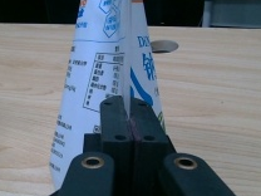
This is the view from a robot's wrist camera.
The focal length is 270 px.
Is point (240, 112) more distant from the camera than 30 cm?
Nope

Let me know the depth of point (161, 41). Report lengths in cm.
42.0 cm

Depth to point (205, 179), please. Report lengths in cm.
6.8 cm

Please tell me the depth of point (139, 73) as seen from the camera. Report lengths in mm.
119 mm

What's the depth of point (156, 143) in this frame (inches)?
3.1 in

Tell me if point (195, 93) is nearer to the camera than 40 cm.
Yep

